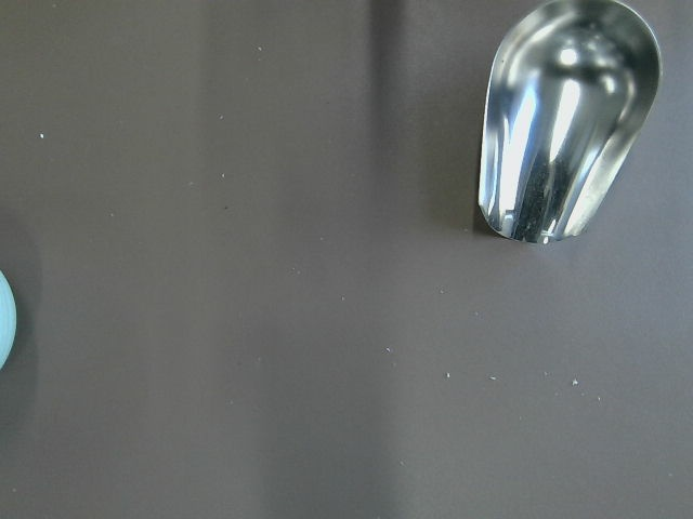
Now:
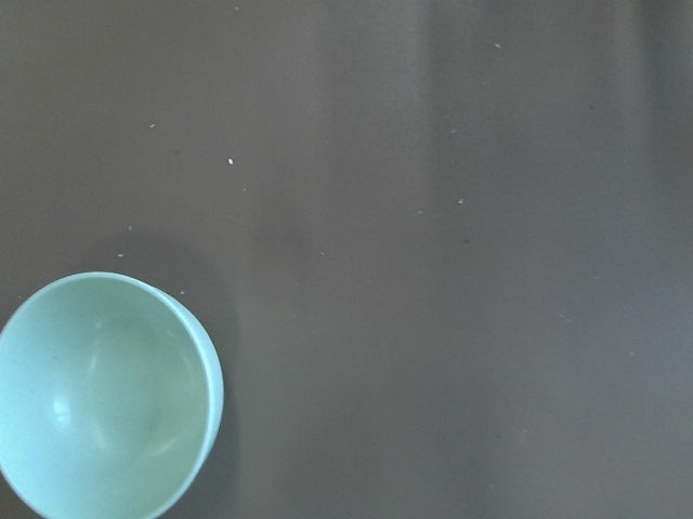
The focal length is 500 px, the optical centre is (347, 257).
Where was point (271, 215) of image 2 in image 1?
[72, 181]
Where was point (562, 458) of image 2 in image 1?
[287, 381]
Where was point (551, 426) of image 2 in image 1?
[280, 356]
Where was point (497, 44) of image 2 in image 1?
[259, 48]
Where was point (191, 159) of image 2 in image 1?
[9, 132]
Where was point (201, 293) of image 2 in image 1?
[13, 245]
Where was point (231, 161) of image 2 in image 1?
[42, 135]
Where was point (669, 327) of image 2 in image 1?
[372, 278]
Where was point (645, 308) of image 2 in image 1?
[355, 264]
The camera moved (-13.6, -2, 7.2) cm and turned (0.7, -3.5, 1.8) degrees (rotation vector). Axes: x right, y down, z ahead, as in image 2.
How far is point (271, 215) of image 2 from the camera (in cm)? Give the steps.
Same point in image 1: (72, 181)
Lens distortion: small
With the camera's turn undone = (72, 181) rotated by (-0.7, 3.5, -1.8) degrees = (109, 197)
Shift in x = 109 - 271 = -162 px
Pixels from centre = 109 - 347 = -238 px
Depth = (focal length × move right - pixels from centre × move ahead) / shift = (500 × (-13.6) - (-238) × 7.2) / (-162) = (-6800 - (-1713.6)) / (-162) = -5086.4 / (-162) = 31.4 cm
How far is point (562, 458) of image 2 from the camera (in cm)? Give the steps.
Same point in image 1: (287, 381)
Lens distortion: small
With the camera's turn undone = (287, 381) rotated by (-0.7, 3.5, -1.8) degrees = (322, 388)
Shift in x = 322 - 562 = -240 px
Pixels from centre = 322 - 347 = -25 px
Depth = (focal length × move right - pixels from centre × move ahead) / shift = (500 × (-13.6) - (-25) × 7.2) / (-240) = (-6800 - (-180)) / (-240) = -6620 / (-240) = 27.6 cm
